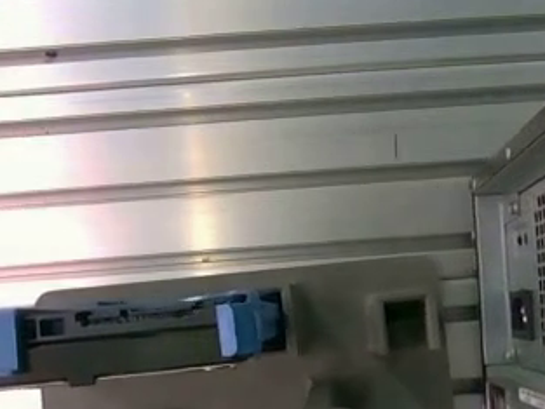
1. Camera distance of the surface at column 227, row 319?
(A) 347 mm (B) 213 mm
(B)
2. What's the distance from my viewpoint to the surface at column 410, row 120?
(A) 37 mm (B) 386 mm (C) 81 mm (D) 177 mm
(B)
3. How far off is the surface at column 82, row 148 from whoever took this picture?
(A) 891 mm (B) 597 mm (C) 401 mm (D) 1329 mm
(C)
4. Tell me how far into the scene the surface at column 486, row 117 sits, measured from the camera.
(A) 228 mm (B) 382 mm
(B)
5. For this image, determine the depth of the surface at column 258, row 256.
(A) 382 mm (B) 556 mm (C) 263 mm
(A)
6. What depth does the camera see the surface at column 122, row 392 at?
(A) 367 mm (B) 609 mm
(A)
